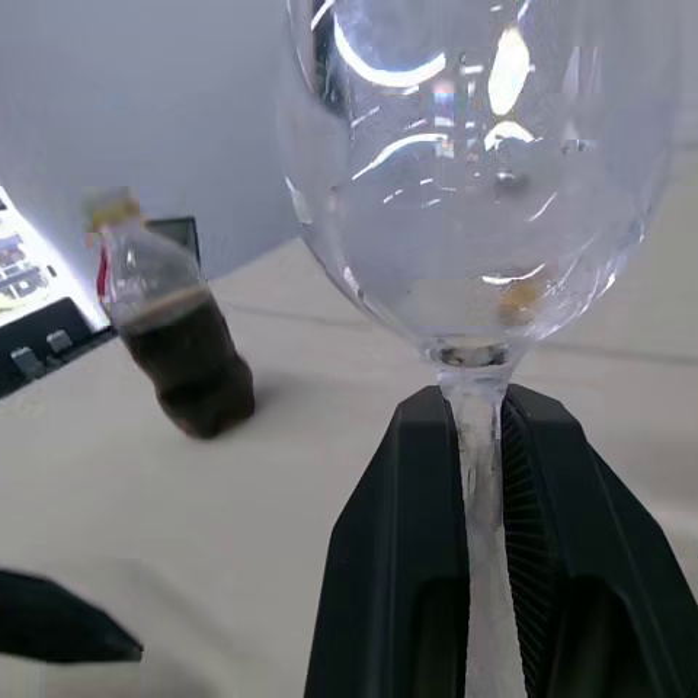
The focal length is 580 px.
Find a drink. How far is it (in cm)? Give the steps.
Pixel: (178, 341)
Endpoints: (158, 301), (227, 428)
Apparent size = √((227 - 158)² + (428 - 301)²) = 145 px
Physical size ≈ 9.2 cm
Depth = focal length × physical size / apparent size = 580 × 9.2 / 145 = 36.8 cm
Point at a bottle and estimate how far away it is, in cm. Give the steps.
Pixel: (159, 301)
Endpoints: (120, 334), (208, 289)
Apparent size = √((208 - 120)² + (334 - 289)²) = 99 px
Physical size ≈ 5.8 cm
Depth = focal length × physical size / apparent size = 580 × 5.8 / 99 = 34.0 cm
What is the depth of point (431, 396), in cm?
9.1
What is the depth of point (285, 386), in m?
0.406
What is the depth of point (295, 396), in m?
0.390
